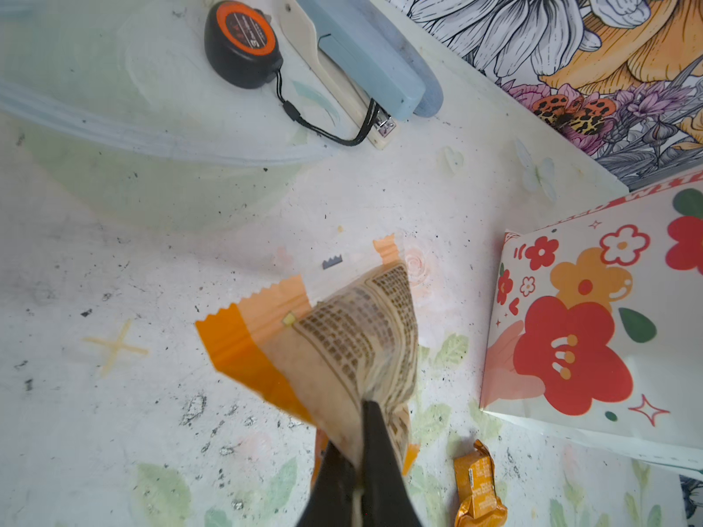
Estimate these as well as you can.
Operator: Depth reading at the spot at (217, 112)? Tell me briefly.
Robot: 24 cm.
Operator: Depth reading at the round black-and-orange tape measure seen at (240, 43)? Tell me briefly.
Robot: 22 cm.
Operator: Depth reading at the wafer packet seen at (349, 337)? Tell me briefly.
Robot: 9 cm.
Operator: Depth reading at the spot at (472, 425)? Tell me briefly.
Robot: 30 cm.
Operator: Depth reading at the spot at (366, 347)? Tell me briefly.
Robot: 9 cm.
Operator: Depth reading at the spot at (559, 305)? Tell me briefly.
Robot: 26 cm.
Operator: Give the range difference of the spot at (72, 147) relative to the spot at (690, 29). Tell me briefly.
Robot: -18 cm.
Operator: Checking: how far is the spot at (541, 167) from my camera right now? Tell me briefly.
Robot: About 47 cm from the camera.
